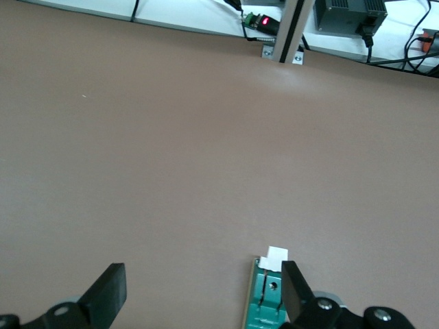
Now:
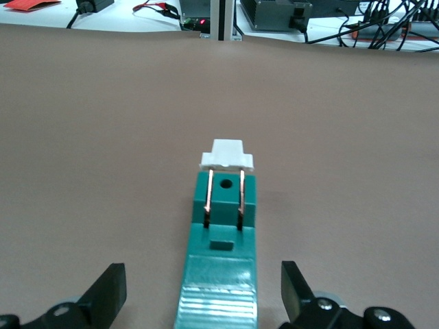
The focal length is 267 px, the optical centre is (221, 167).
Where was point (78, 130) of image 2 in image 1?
[166, 185]
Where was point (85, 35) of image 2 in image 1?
[151, 38]
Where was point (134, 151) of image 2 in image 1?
[208, 212]
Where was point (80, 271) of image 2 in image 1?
[185, 309]
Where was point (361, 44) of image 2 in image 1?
[428, 62]
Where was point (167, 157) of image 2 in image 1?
[231, 222]
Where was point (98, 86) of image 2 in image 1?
[173, 127]
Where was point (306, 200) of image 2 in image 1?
[321, 273]
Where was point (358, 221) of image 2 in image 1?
[351, 295]
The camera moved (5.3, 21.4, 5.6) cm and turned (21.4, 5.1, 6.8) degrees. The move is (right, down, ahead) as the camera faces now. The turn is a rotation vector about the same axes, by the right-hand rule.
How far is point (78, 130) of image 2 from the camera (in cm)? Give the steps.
Match in image 1: (166, 185)
Lens distortion: small
With the camera's turn undone = (166, 185) rotated by (-21.4, -5.1, -6.8) degrees = (142, 304)
Parallax in y = 304 - 130 = 174 px
Pixels from centre = 304 - 167 = 137 px
Depth = (focal length · move down - pixels from centre · move ahead) / parallax = (267 · 21.4 - 137 · 5.6) / 174 = (5713.8 - 767.2) / 174 = 4946.6 / 174 = 28.4 cm
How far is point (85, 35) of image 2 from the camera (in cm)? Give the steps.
Match in image 1: (151, 38)
Lens distortion: small
With the camera's turn undone = (151, 38) rotated by (-21.4, -5.1, -6.8) degrees = (124, 154)
Parallax in y = 154 - 35 = 119 px
Pixels from centre = 154 - 167 = -13 px
Depth = (focal length · move down - pixels from centre · move ahead) / parallax = (267 · 21.4 - (-13) · 5.6) / 119 = (5713.8 - (-72.8)) / 119 = 5786.6 / 119 = 48.6 cm
